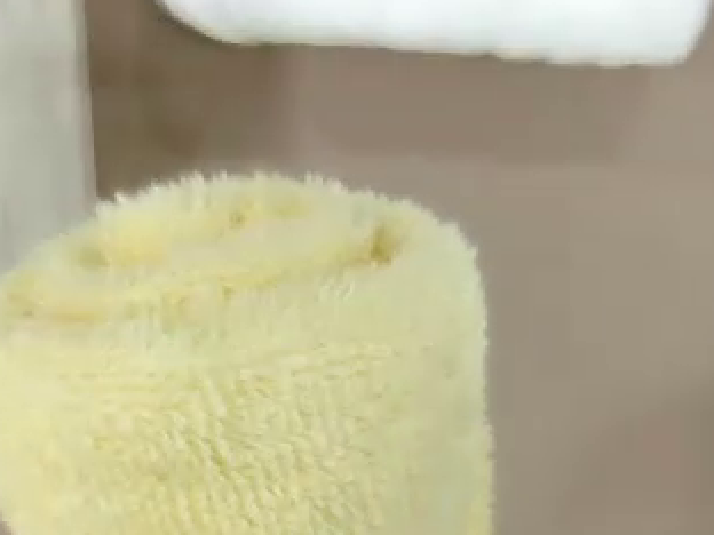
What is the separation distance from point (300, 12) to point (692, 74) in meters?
0.176

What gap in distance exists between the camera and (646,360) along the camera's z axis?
14.52 inches

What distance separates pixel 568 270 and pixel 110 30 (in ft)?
0.786

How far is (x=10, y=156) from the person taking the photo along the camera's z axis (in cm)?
30.3

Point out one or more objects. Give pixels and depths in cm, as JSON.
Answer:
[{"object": "pale yellow towel", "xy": [232, 520], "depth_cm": 8.4}]

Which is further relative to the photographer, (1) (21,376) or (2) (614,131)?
(2) (614,131)

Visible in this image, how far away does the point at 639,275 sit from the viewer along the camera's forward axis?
36.4cm

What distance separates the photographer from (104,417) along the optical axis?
8.0 centimetres

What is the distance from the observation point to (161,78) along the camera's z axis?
1.234 feet

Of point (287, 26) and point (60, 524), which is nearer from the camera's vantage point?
point (60, 524)

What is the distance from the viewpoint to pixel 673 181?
0.357 metres

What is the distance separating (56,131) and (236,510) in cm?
29.5

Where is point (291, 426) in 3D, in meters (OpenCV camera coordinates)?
(-0.006, 0.016, 0.082)

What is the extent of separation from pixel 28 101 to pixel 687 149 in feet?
0.927

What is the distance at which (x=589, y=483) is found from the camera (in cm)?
38.0

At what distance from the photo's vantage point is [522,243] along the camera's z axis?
0.368m

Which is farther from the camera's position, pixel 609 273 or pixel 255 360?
pixel 609 273

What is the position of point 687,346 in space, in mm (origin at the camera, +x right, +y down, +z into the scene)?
(154, 33, 365)
